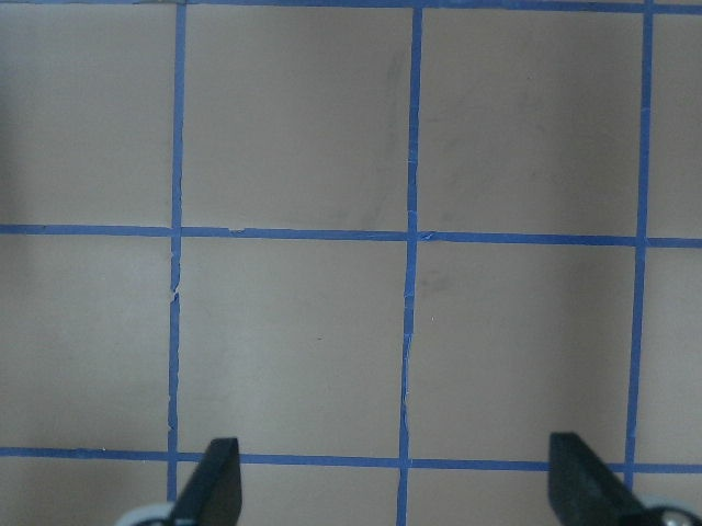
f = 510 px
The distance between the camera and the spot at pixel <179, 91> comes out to 526mm.
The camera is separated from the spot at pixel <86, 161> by 529mm.
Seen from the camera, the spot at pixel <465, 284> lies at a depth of 529mm.
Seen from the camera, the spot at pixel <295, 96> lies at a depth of 525mm.
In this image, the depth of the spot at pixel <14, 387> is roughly 536mm.
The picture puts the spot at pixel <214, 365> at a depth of 534mm.
